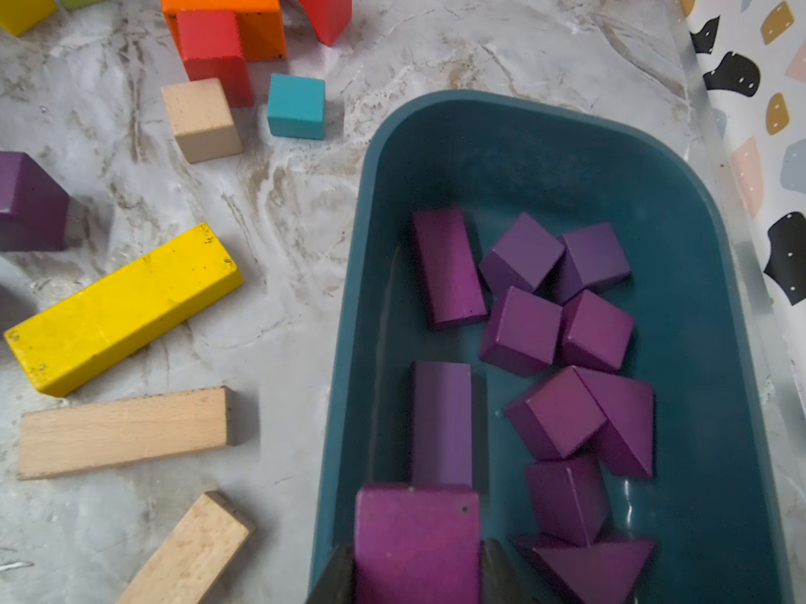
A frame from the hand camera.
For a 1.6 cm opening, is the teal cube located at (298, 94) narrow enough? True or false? False
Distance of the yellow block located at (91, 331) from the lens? Somewhere near 16.3 cm.
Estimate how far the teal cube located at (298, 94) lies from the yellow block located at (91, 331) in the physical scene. Straight line: 15.2 cm.
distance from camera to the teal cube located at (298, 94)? The camera is 21.5 cm from the teal cube located at (298, 94).
